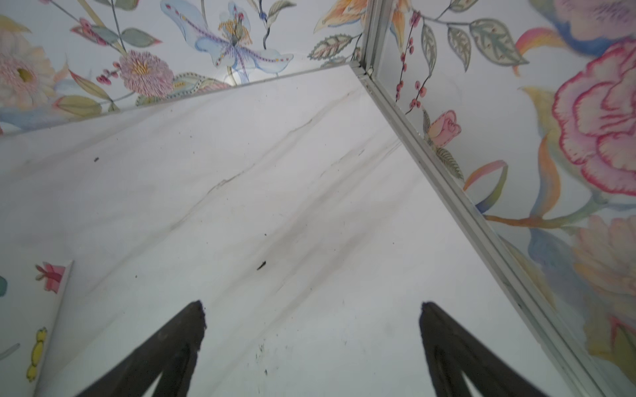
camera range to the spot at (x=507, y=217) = 30 centimeters
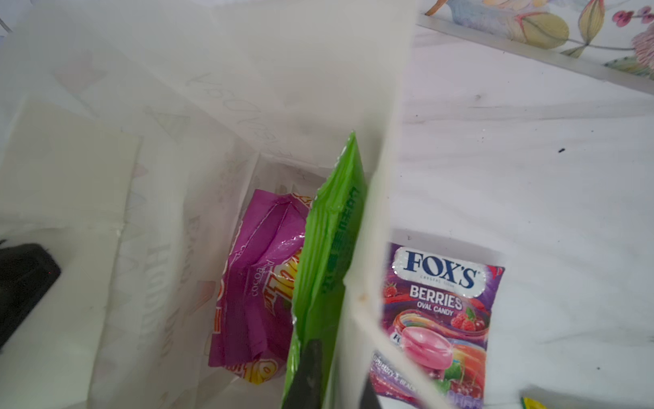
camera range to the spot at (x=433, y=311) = 27 centimeters
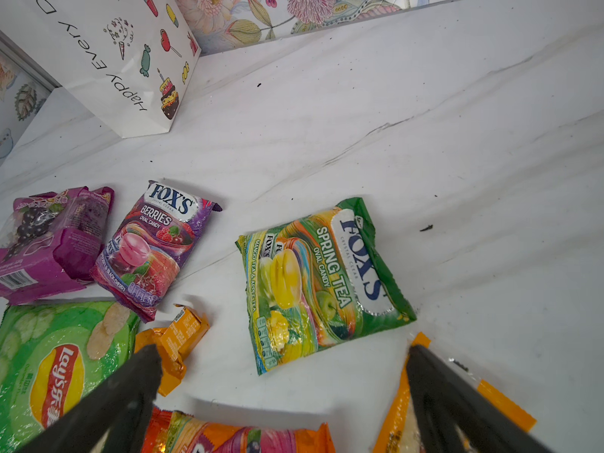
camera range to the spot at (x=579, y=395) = 20 centimeters
